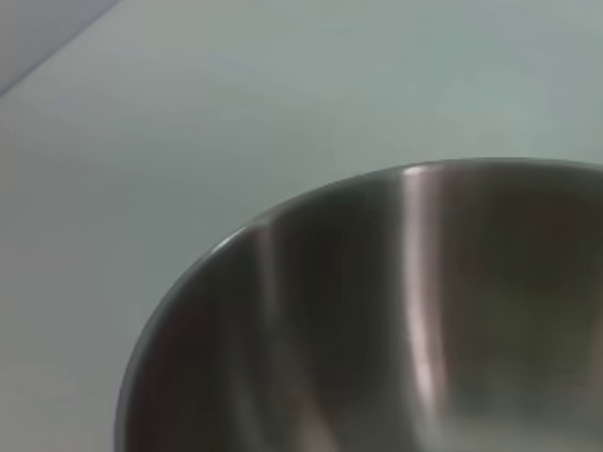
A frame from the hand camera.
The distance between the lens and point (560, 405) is 40.0 centimetres.
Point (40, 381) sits 43.6 centimetres from the camera.
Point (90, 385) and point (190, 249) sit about 8.3 centimetres from each other.
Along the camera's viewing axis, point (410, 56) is 62.4 centimetres out.
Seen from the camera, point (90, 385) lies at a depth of 43.4 centimetres.
